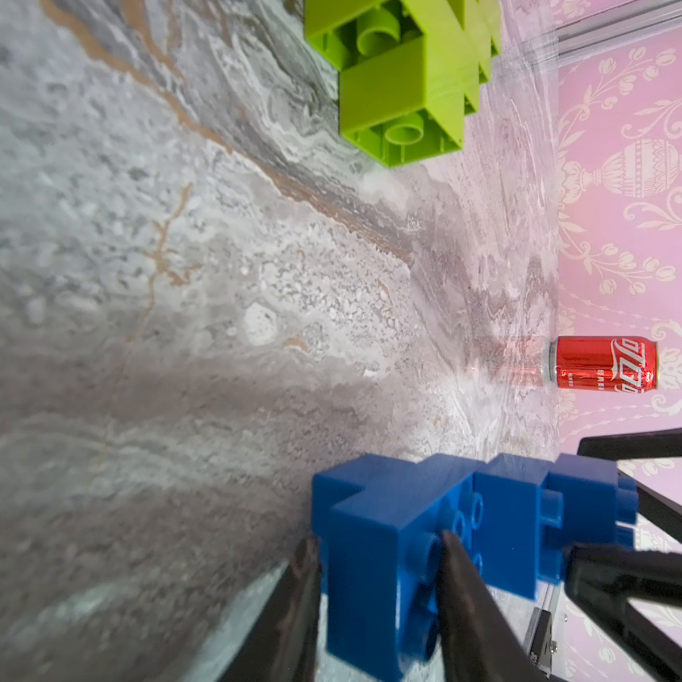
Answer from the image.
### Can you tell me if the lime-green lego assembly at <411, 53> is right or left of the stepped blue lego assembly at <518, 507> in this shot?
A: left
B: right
A: left

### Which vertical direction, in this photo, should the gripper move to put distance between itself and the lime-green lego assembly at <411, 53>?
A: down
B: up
A: down

